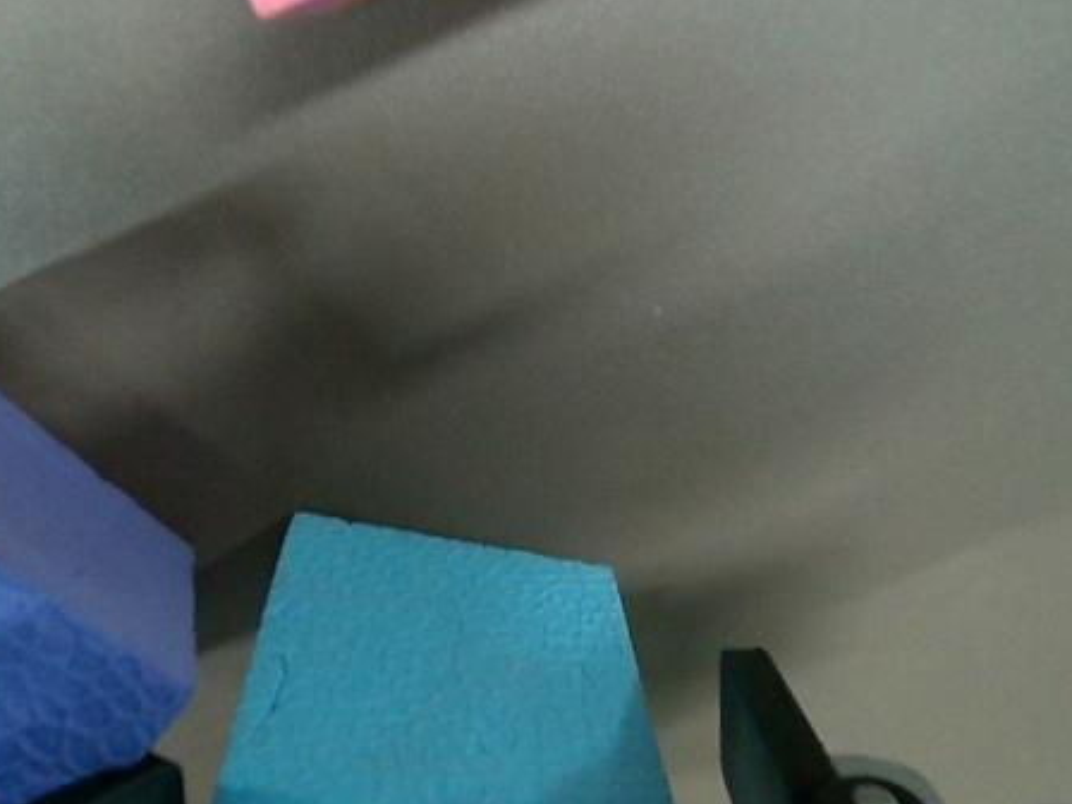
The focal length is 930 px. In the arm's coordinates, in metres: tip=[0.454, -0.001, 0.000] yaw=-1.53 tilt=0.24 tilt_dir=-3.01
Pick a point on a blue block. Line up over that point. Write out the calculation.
Blue block: pixel (443, 731)
Where the gripper would land: (450, 639)
Offset right in the picture ≈ 0.001 m
Offset up in the picture ≈ 0.020 m (as if seen from straight overhead; perspective puts the point's pixel below the landing spot)
Picture right, in the arm's axes = (cos(yaw), sin(yaw)) = (cos(-1.53), sin(-1.53)) = (0.041, -0.999)
Picture up, in the arm's axes = (-sin(yaw), cos(yaw)) = (0.999, 0.041)
Move = offset right * picture right + offset up * picture up = 0.001 * (0.041, -0.999) + 0.020 * (0.999, 0.041) = (0.020, 0.000) m
New position = tip + move = (0.454, -0.001) + (0.020, 0.000) = (0.474, -0.001) m
Distance to move = sqrt(0.020^2 + 0.000^2) = 0.02000 m
Already lined up (within 0.02 m)? 0.02000 >= 0.02, so no
